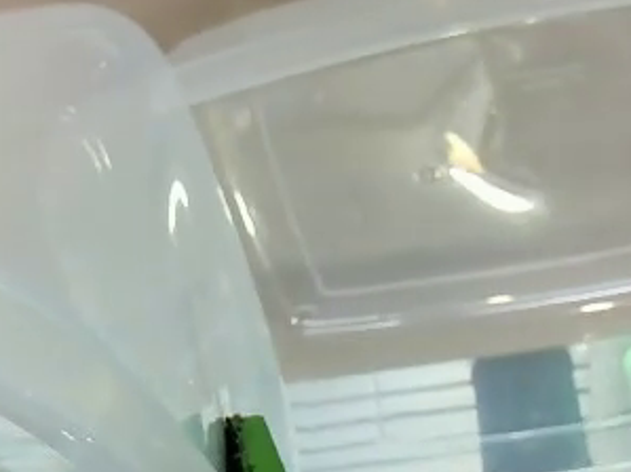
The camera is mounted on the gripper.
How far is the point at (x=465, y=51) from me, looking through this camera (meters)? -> Maybe 0.282 meters.
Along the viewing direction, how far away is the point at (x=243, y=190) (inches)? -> It's 12.8 inches away.
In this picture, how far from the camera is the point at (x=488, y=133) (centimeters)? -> The camera is 30.2 centimeters from the point at (x=488, y=133).
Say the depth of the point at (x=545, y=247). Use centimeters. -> The point at (x=545, y=247) sits about 33.5 centimeters away.
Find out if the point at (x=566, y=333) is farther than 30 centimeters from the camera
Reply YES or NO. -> YES
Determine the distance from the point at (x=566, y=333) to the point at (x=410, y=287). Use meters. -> It's about 0.085 meters.
